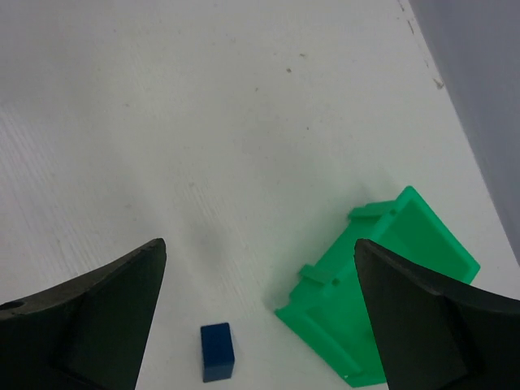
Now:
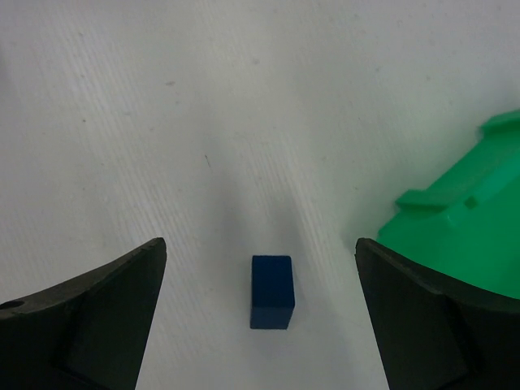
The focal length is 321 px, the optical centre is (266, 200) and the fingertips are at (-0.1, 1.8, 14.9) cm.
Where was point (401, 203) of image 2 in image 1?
[302, 274]
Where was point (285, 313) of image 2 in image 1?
[228, 367]
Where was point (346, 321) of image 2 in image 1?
[273, 364]
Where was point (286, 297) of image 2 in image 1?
[228, 355]
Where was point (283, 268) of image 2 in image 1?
[224, 333]
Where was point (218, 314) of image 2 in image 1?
[177, 375]
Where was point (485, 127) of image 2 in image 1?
[351, 215]
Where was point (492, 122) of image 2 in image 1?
[355, 211]
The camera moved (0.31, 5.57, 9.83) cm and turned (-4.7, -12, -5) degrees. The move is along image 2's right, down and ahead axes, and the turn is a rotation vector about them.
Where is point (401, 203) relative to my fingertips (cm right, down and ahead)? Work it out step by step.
In image 1: (302, 274)
Lens distortion: small
With the camera's turn undone = (302, 274) rotated by (4.7, 12, 5) degrees = (366, 255)
Parallax in y = 255 − 203 = 52 px
Pixels from centre = 255 − 200 = 55 px
Depth = (focal length × move down − pixels from centre × move ahead) / parallax = (321 × 5.57 − 55 × 9.83) / 52 = (1787.97 − 540.65) / 52 = 1247.32 / 52 = 24.0 cm
Right of the camera = (x − centre x) × depth / focal length = (401 − 266) × 24.0 / 321 = 10.1 cm
Down from the camera = (y − centre y) × depth / focal length = (203 − 200) × 24.0 / 321 = 0.2 cm
Offset = (right, down, depth) − fingertips = (10.1, 0.2, 24.0) − (-0.1, 1.8, 14.9) = (10.2, -1.6, 9.1) cm
Between the fingers? no
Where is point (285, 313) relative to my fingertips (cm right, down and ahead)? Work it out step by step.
In image 1: (228, 367)
Lens distortion: small, but the shift is too small to rely on once the turn is undone
Estimated depth ≈ 21.6 cm
Right of the camera = (x − centre x) × depth / focal length = (285 − 266) × 21.6 / 321 = 1.3 cm
Down from the camera = (y − centre y) × depth / focal length = (313 − 200) × 21.6 / 321 = 7.6 cm
Offset = (right, down, depth) − fingertips = (1.3, 7.6, 21.6) − (-0.1, 1.8, 14.9) = (1.4, 5.8, 6.7) cm
Between the fingers? no
